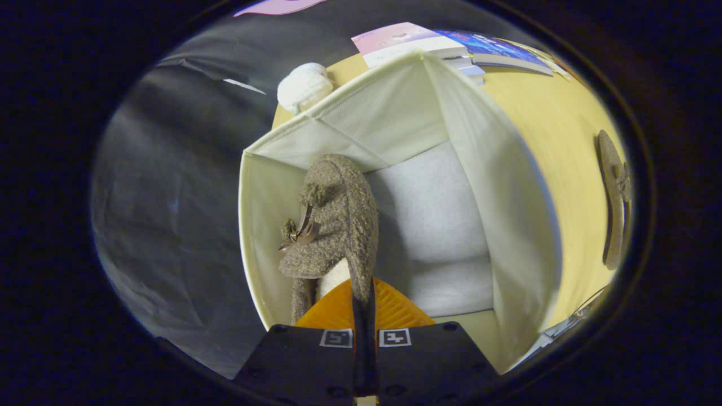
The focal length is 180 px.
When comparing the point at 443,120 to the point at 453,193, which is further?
the point at 453,193

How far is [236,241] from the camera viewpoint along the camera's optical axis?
1.578 feet

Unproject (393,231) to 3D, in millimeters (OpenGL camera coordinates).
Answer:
(37, -33, -248)

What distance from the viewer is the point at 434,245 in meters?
0.218

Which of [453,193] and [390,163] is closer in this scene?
[453,193]

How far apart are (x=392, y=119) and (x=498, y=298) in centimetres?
24.6

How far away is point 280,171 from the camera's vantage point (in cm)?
19.9

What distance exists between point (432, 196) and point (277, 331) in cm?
22.6

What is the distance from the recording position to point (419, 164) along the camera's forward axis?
0.790 feet

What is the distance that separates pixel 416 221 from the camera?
0.234 meters

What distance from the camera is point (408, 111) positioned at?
0.146 meters

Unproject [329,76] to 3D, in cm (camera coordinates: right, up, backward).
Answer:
(-10.5, 43.9, -38.9)

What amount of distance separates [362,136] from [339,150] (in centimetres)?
3.3

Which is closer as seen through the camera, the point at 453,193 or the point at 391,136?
the point at 391,136

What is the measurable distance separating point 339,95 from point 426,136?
12.7cm

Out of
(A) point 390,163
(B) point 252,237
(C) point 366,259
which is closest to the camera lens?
(C) point 366,259

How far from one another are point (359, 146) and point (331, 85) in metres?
0.274

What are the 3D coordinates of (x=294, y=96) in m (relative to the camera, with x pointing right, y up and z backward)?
(-0.152, 0.274, -0.297)

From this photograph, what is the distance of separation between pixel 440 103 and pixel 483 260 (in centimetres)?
20.4

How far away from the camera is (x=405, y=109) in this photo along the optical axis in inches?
5.60

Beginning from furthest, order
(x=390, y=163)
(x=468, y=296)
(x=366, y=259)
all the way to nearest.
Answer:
(x=390, y=163), (x=468, y=296), (x=366, y=259)

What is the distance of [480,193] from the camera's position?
0.161 metres

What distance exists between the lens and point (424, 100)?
132 mm
